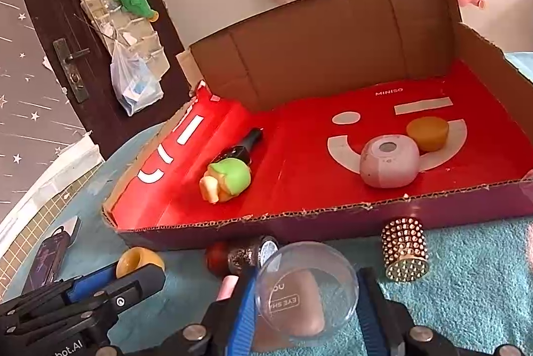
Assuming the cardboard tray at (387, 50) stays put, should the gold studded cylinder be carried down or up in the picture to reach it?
up
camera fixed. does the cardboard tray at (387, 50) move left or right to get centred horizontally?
left
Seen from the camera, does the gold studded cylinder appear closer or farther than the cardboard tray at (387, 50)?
closer
